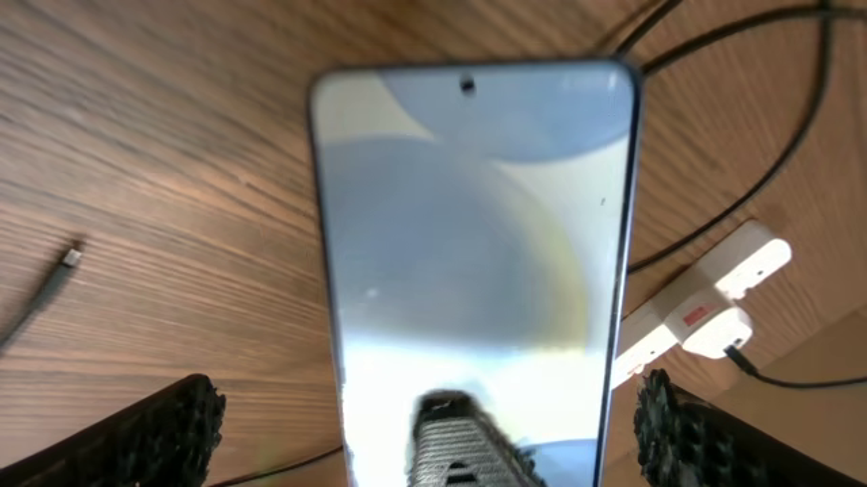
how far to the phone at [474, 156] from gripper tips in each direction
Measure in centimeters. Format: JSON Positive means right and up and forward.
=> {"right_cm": 1.0, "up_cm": 4.7, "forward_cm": 2.5}
